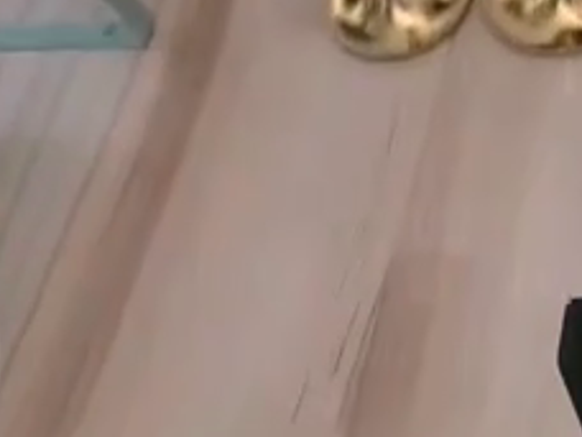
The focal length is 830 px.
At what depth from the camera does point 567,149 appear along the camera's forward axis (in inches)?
12.86

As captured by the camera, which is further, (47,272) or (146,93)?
(146,93)

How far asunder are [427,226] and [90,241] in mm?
158

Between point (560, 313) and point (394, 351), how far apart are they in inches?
2.36

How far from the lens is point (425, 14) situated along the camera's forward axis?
0.367 meters

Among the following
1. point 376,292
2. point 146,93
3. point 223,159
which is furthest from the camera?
point 146,93

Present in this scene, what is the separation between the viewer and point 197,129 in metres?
0.394

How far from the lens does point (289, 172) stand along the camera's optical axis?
0.366 m

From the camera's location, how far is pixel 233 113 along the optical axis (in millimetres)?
391

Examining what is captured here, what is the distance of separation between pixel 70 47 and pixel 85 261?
0.449 ft

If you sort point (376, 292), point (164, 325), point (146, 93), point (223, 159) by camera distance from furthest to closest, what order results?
point (146, 93) > point (223, 159) > point (164, 325) > point (376, 292)

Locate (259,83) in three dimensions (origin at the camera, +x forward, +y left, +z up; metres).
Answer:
(0.394, 0.016, 0.065)

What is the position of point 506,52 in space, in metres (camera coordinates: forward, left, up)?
(0.354, -0.089, 0.070)

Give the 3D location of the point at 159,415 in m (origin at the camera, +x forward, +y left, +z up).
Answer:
(0.336, 0.054, -0.080)

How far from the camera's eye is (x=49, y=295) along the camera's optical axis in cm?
38.1

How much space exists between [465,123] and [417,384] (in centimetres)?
11.0

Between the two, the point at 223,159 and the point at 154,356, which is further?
the point at 223,159

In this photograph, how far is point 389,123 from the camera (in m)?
0.359

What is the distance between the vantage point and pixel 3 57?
468 millimetres

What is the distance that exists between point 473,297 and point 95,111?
0.716 ft

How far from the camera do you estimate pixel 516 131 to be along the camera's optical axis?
337 mm

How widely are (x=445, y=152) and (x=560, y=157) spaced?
0.144 ft
